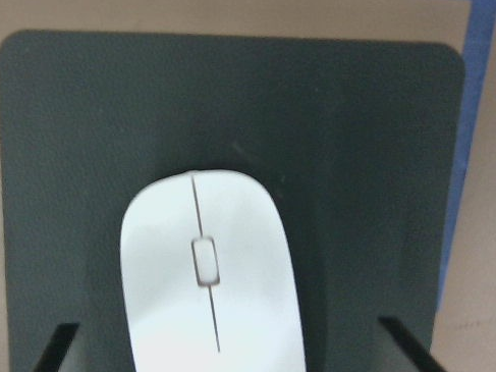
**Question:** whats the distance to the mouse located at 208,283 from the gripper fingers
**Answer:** 0.7 in

